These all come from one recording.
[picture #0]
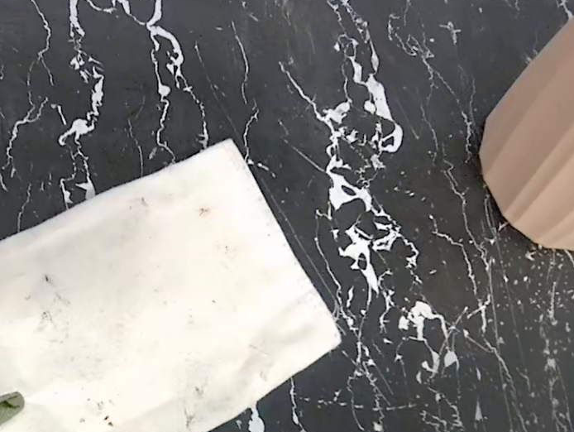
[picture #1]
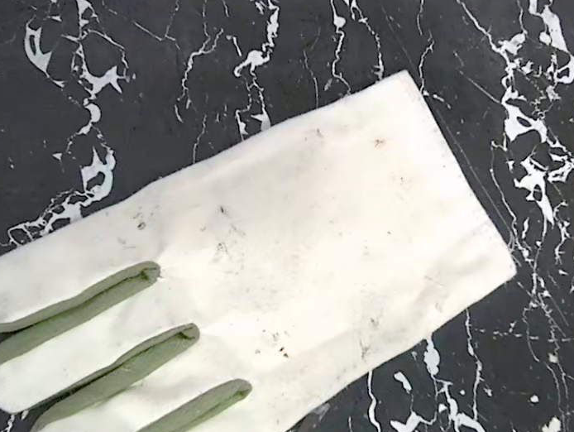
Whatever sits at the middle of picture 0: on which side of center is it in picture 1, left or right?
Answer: right
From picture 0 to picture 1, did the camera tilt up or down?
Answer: down
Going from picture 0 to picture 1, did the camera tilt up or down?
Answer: down
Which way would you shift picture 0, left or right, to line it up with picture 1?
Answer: right
